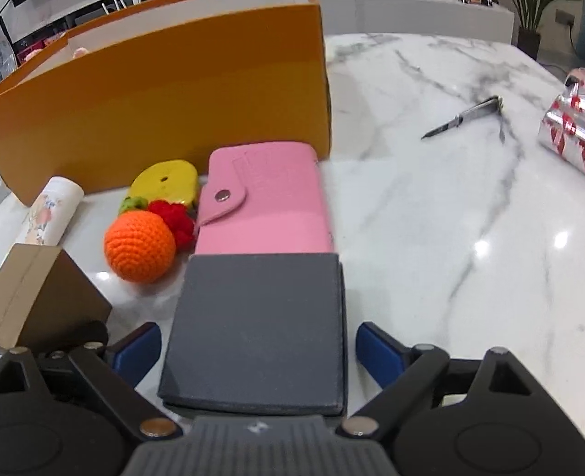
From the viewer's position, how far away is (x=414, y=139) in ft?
0.87

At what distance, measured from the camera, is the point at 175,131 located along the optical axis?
0.22 m

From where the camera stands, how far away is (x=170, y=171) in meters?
0.23

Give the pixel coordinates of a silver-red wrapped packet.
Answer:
(581, 134)

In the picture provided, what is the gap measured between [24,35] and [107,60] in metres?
2.02

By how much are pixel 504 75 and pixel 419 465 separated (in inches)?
18.92

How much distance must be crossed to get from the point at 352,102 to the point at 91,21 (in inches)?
13.16

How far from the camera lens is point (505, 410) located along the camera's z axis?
0.06m

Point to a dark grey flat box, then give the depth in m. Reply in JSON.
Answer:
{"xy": [260, 326], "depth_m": 0.135}

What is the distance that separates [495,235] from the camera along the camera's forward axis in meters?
0.20

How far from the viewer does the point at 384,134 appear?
0.27 metres

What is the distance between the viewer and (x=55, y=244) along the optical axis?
0.22m

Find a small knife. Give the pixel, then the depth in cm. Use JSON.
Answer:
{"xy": [462, 119], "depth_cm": 27.6}

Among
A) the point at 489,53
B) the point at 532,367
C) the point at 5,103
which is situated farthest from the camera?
the point at 489,53

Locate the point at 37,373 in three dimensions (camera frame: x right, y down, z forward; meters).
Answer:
(-0.061, 0.033, 0.062)

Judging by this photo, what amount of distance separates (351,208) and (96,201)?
204 millimetres

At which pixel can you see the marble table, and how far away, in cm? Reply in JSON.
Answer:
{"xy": [449, 230], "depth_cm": 20.2}

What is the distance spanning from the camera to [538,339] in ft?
0.48

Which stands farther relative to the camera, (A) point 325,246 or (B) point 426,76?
(B) point 426,76

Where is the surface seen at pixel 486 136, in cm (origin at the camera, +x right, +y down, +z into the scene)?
(17.6, -9.1, 26.5)

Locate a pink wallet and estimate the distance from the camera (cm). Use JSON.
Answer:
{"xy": [266, 198], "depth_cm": 20.5}

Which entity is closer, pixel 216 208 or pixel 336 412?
pixel 336 412
